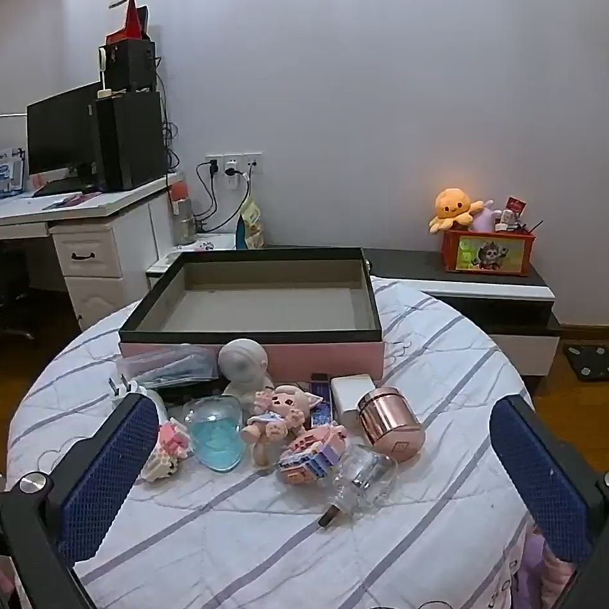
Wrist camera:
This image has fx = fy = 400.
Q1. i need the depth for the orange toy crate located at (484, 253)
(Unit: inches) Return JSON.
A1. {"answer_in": 52.5}

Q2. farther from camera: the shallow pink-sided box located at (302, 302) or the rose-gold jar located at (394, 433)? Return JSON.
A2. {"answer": "shallow pink-sided box"}

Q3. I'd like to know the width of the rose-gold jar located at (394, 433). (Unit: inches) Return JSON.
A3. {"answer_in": 1.6}

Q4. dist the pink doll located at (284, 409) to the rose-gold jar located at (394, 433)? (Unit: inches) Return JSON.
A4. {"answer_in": 3.8}

